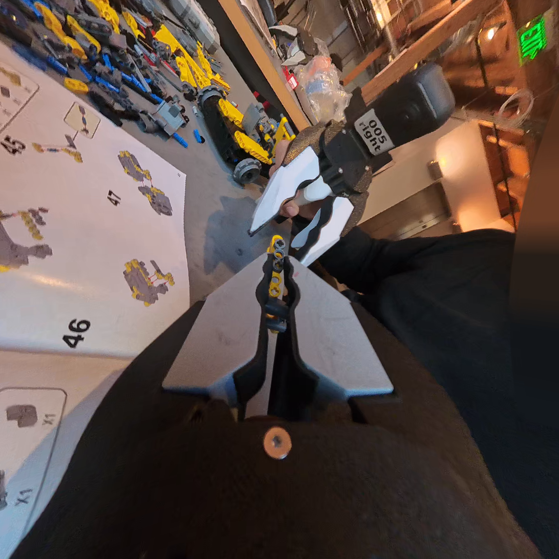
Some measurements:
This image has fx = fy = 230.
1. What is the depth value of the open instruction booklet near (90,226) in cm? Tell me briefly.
Depth: 12.7 cm.
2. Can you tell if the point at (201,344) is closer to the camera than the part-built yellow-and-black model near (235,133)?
yes
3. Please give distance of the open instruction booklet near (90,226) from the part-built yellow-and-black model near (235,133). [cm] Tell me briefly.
23.6 cm or so.
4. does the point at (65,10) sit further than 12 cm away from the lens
yes
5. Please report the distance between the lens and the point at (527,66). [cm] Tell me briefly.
Around 279.3 cm.
